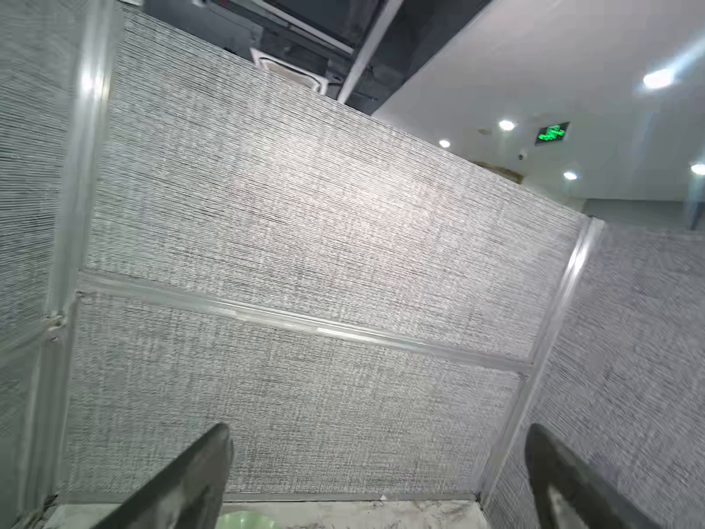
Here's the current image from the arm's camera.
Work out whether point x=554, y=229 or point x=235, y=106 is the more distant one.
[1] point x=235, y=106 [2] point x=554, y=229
2
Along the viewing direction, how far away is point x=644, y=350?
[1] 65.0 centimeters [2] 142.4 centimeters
1
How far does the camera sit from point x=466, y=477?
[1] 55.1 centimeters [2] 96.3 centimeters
2
